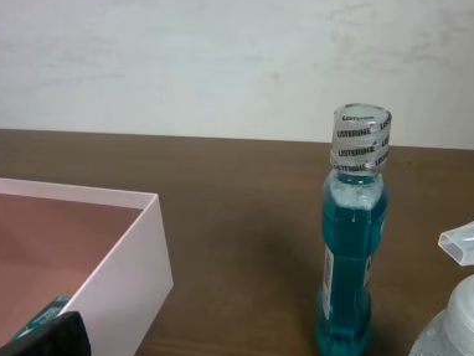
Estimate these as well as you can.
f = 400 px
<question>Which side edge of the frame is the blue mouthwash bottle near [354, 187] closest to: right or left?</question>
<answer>Right.</answer>
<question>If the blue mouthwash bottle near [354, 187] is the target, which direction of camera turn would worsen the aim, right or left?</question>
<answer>Left.</answer>
